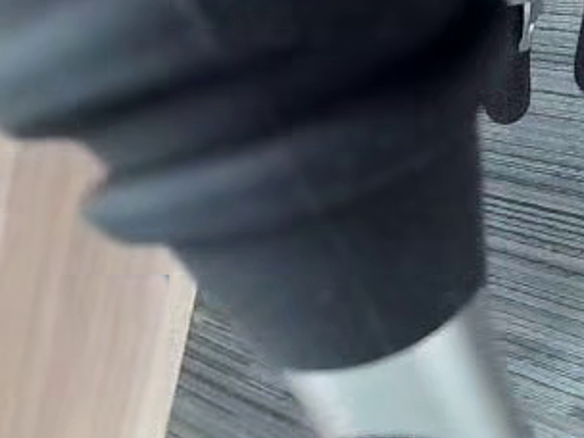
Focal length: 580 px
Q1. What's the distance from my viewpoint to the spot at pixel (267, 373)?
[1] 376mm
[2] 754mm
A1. 2

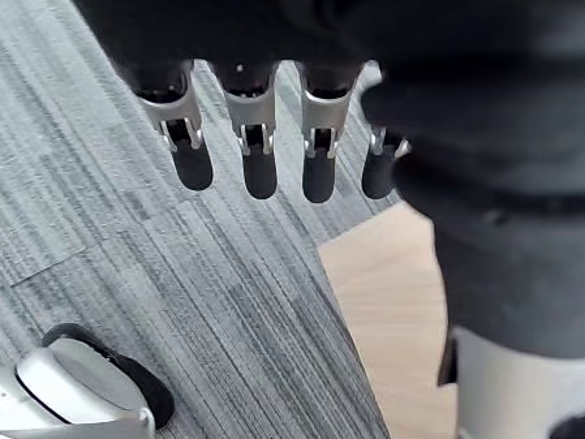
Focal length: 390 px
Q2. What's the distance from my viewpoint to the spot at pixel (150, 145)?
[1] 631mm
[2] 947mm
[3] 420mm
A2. 1

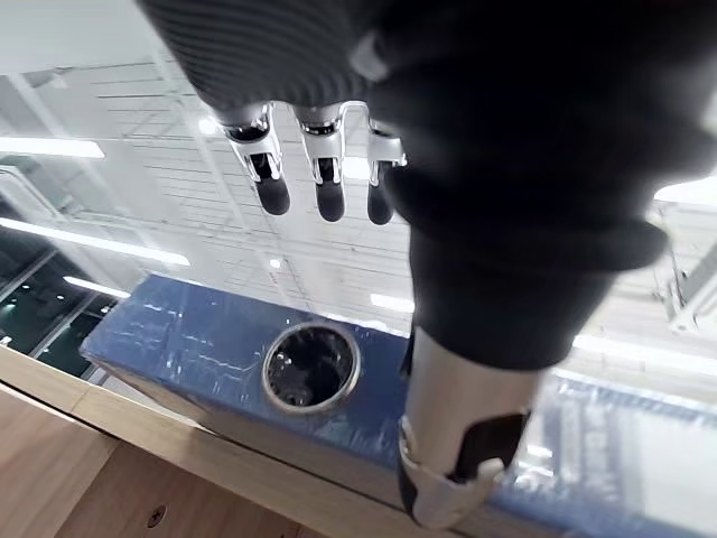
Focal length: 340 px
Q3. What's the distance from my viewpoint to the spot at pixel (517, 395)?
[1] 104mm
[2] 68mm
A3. 2

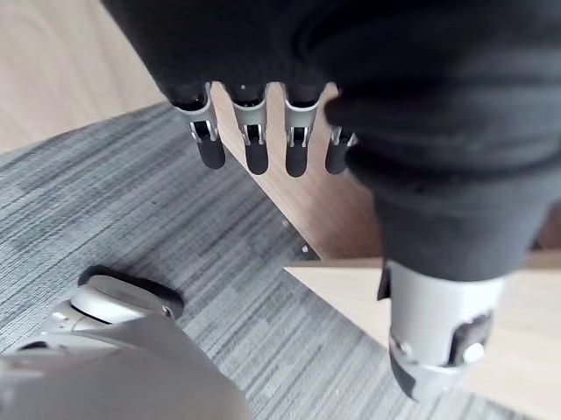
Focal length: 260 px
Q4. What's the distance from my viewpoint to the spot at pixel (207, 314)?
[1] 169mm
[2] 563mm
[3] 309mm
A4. 2

